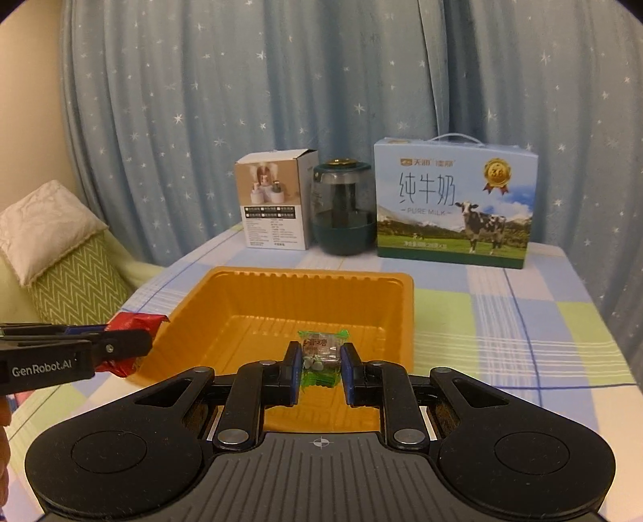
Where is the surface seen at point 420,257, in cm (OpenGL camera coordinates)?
(17.6, 3.7, -51.6)

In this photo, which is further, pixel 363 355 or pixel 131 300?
pixel 131 300

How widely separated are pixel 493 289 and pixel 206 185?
85.8cm

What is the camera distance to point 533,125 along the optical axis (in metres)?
0.472

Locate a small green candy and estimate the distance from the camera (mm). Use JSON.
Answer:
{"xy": [322, 353], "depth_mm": 137}

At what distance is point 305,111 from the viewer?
65.8 cm

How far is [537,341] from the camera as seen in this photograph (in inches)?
12.14

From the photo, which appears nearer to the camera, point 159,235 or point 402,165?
point 402,165

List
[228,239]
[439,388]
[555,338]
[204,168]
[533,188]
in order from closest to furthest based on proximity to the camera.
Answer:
[439,388]
[555,338]
[533,188]
[228,239]
[204,168]

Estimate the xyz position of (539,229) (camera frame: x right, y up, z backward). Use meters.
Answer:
(0.514, 0.115, -0.565)

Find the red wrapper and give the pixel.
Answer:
[135, 321]

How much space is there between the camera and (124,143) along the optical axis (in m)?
0.898

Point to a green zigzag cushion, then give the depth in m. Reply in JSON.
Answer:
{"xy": [76, 281], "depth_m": 0.831}

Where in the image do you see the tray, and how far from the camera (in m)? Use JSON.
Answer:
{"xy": [257, 293], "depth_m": 0.402}

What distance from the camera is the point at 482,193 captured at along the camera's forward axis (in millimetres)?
424

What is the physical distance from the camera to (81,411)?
10.59 inches

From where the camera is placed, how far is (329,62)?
0.595m

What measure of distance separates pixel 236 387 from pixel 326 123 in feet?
2.391

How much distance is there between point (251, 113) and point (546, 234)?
0.809 metres

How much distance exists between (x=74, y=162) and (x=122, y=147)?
1.449 ft

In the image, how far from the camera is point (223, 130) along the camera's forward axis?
0.764 meters
